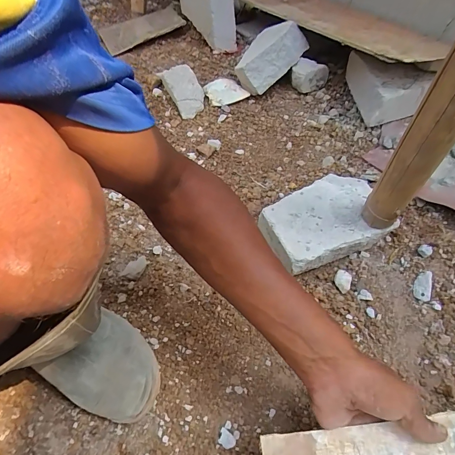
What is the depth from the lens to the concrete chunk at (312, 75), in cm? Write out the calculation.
Edge pixels: (290, 75), (328, 75)
Actual size parallel to the image plane ≈ 9.6 cm
Size in the image = 328 − 290 = 38 px
Focal length ≈ 320 px
Distance = focal length × actual size / size in the image = 320 × 9.6 / 38 = 80.8 cm
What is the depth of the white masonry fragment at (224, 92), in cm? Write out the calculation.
Edge pixels: (204, 92), (249, 93)
Actual size parallel to the image plane ≈ 11.5 cm
Size in the image = √((249 − 204)² + (93 − 92)²) = 45 px
Distance = focal length × actual size / size in the image = 320 × 11.5 / 45 = 81.8 cm
